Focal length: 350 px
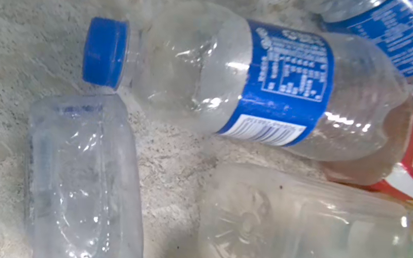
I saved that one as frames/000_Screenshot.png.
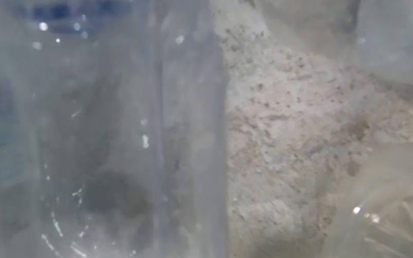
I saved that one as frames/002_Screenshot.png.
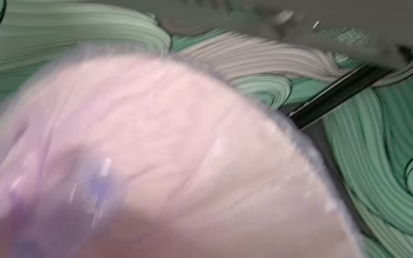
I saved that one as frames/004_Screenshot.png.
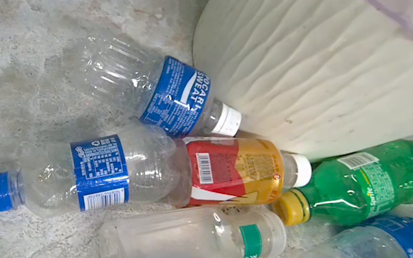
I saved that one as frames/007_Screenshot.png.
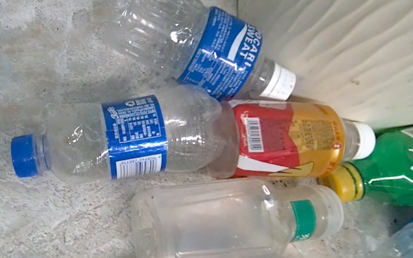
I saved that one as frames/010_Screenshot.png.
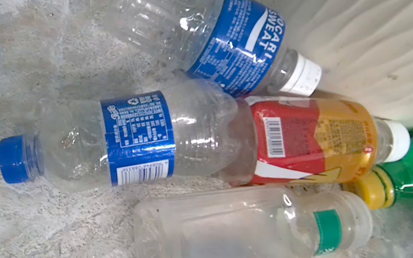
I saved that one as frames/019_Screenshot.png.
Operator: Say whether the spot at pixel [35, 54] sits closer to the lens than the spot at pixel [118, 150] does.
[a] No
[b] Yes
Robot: [a]
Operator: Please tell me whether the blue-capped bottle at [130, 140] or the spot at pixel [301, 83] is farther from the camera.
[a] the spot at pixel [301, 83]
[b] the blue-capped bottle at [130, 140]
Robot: [a]
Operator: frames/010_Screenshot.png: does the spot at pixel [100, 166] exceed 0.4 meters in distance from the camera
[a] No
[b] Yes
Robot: [a]
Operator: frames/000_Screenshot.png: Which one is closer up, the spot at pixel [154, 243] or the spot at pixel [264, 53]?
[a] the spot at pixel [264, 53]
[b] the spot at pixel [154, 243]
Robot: [a]
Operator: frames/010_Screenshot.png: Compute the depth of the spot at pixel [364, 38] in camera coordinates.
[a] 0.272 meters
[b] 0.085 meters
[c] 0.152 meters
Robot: [a]
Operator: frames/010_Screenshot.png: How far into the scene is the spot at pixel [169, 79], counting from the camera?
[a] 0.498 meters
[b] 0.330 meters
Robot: [b]
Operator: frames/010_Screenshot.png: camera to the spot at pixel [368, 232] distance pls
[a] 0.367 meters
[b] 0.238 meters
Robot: [a]
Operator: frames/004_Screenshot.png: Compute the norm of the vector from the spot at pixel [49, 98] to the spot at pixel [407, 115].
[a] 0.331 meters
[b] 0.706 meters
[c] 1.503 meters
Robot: [b]
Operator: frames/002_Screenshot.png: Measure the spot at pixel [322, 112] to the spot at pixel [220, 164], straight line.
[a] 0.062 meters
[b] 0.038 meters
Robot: [b]
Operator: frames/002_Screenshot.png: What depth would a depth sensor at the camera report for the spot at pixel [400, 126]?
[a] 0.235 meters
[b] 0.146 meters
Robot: [b]
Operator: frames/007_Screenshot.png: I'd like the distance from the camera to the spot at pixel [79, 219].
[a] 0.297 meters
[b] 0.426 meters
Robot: [a]
